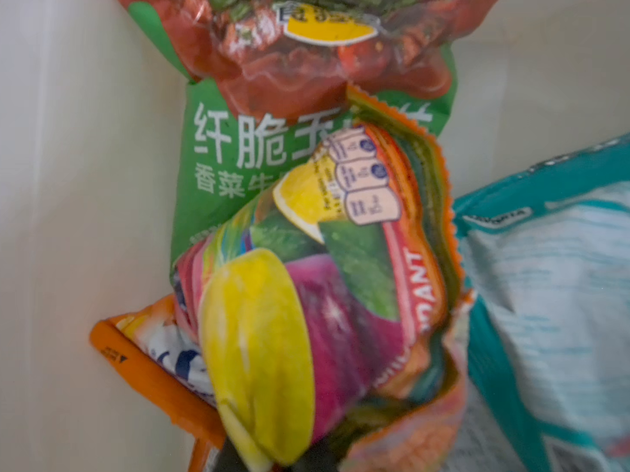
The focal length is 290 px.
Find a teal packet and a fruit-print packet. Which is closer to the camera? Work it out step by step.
Teal packet: pixel (572, 234), depth ≈ 8.2 cm
Fruit-print packet: pixel (320, 309), depth ≈ 6.1 cm
Depths: 6.1 < 8.2
Closer to the camera: fruit-print packet
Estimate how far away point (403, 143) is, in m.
0.07
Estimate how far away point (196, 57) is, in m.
0.09
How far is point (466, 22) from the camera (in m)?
0.09
